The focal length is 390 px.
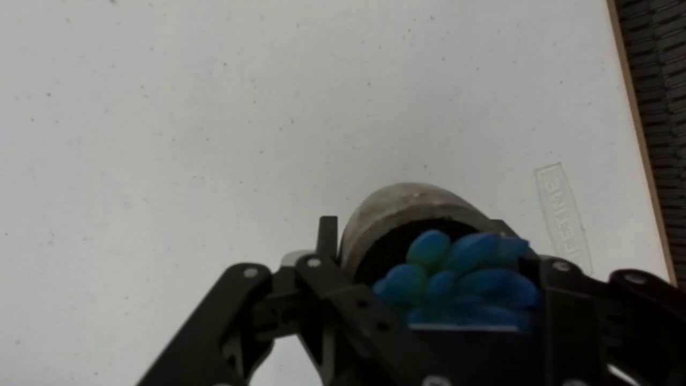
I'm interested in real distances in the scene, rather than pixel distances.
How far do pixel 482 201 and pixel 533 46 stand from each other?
81 mm

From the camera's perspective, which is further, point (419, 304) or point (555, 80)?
point (555, 80)

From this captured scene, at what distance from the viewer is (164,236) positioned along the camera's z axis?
19.3cm

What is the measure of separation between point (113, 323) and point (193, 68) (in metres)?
0.13

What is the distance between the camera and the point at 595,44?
197 millimetres

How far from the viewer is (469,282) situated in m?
0.12

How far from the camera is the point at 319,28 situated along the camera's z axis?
0.18 meters

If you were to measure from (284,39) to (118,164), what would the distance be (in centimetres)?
9.6

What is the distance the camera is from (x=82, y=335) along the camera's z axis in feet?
0.66

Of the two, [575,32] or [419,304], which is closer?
[419,304]

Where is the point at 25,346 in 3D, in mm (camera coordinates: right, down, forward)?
(-159, 76, 197)

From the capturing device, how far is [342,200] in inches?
7.87

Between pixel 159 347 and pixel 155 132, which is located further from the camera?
pixel 159 347

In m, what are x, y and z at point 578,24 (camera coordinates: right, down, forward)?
(0.115, -0.084, 0.194)

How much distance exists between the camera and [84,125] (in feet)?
0.58

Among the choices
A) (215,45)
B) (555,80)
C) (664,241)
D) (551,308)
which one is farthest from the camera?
(664,241)

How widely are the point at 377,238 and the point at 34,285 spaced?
0.17 metres

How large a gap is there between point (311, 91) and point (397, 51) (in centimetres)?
4.5

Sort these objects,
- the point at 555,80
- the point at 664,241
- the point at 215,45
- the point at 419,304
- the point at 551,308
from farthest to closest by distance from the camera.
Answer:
the point at 664,241 > the point at 555,80 > the point at 215,45 > the point at 419,304 > the point at 551,308

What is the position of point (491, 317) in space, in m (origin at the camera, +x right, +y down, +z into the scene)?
(0.045, 0.038, 0.120)

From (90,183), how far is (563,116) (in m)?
0.23

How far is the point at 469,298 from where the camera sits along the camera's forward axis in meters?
0.12

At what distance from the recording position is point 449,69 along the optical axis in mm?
191
